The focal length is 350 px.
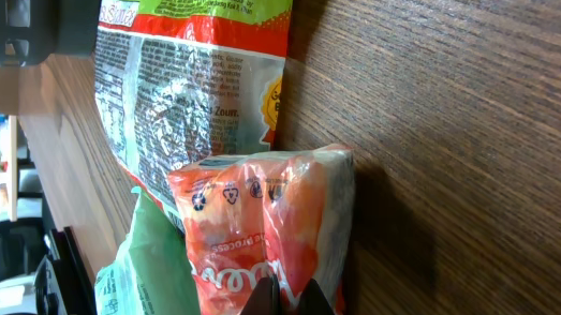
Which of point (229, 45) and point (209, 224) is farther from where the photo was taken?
point (229, 45)

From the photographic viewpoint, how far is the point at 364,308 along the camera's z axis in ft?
0.35

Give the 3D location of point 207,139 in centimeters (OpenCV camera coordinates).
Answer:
(-2.5, -0.6, 11.9)

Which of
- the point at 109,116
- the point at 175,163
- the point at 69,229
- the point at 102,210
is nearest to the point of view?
the point at 175,163

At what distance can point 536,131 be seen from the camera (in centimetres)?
7.3

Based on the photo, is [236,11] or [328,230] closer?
[328,230]

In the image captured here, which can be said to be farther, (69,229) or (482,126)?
(69,229)

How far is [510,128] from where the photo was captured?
7.7cm

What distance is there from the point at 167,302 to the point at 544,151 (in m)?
0.15

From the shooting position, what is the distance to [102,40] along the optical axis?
0.17m

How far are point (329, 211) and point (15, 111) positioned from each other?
2.523ft

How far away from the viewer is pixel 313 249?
8.1 centimetres

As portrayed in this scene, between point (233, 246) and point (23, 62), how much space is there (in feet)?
0.93

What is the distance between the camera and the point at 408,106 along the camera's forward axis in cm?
9.4

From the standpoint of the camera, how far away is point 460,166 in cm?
8.5

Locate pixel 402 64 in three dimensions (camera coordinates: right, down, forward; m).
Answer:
(0.034, -0.025, 0.095)

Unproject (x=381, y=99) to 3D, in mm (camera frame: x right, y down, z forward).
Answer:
(29, -17, 100)

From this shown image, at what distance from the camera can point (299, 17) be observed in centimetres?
12.2

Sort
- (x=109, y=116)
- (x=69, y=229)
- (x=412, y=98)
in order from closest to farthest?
(x=412, y=98) → (x=109, y=116) → (x=69, y=229)

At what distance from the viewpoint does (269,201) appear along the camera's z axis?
0.08 m

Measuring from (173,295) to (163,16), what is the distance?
0.12 m

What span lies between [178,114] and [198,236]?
0.06m

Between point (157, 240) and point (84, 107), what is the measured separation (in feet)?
0.74
